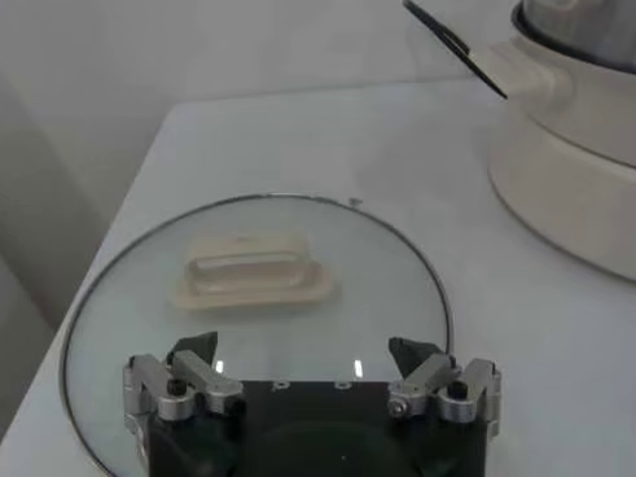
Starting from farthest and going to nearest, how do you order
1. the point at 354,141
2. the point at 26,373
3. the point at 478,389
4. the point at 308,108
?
the point at 26,373 → the point at 308,108 → the point at 354,141 → the point at 478,389

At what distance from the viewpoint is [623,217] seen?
0.315 m

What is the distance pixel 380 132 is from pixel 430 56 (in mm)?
173

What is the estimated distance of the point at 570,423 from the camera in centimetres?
26.3

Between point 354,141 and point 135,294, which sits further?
point 354,141

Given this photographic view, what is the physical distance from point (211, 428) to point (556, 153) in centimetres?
31.9

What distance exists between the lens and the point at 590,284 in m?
0.343

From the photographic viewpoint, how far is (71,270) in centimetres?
81.3

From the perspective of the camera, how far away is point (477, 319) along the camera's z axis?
0.321m

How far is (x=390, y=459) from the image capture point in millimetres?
120

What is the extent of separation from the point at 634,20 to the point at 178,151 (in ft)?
1.440

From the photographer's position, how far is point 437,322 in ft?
1.025

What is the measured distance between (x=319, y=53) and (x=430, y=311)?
16.73 inches

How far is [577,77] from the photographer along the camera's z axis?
11.60 inches

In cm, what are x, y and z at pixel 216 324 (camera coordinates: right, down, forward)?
(-7.6, 6.4, 31.1)

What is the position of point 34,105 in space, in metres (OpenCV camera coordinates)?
(-0.424, -0.198, 0.598)

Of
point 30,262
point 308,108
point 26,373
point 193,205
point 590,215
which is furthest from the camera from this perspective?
point 30,262

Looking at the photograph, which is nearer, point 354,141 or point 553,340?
point 553,340

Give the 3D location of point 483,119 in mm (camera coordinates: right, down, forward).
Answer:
(203, -146, 545)

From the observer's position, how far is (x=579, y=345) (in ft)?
0.992

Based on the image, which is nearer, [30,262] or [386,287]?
[386,287]

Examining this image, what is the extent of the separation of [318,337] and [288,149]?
10.75 inches

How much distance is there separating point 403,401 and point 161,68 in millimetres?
585
